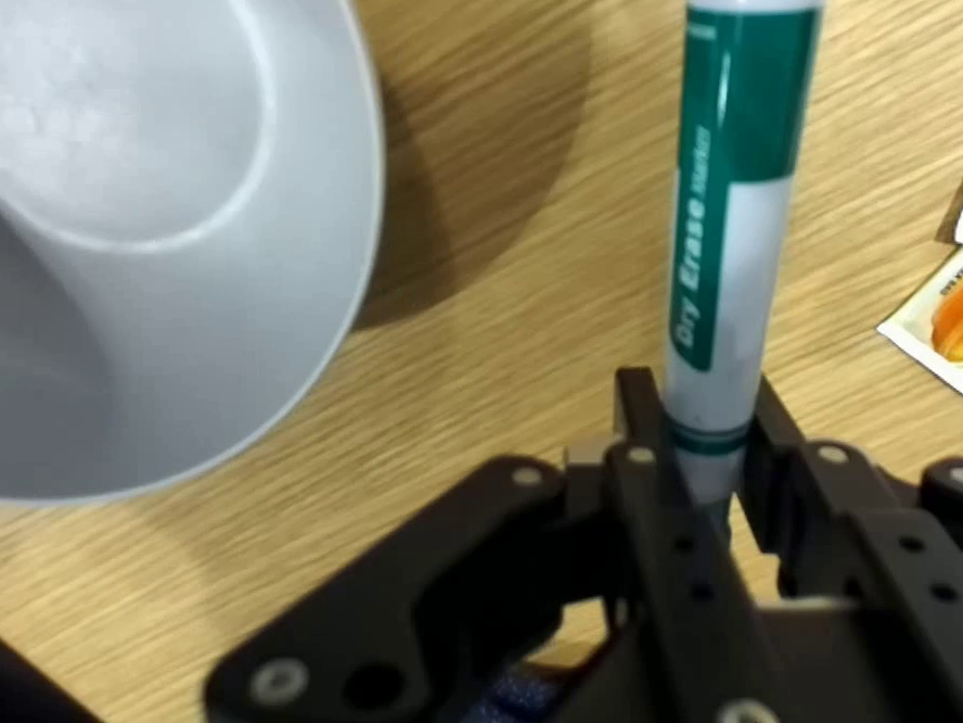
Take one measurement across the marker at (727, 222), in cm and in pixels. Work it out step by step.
Physical size: about 1.6 cm
Edges: (675, 213), (784, 232)
Size in pixels = sqrt((784 - 675)^2 + (232 - 213)^2) = 111 px
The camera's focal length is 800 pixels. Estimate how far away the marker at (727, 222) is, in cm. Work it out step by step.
Distance from the camera = focal length * physical size / size in pixels = 800 * 1.6 / 111 = 11.5 cm
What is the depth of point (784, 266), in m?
0.239
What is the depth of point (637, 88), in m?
0.215
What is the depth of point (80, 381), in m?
0.214
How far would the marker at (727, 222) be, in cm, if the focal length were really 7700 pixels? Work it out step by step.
Distance from the camera = focal length * physical size / size in pixels = 7700 * 1.6 / 111 = 111.0 cm
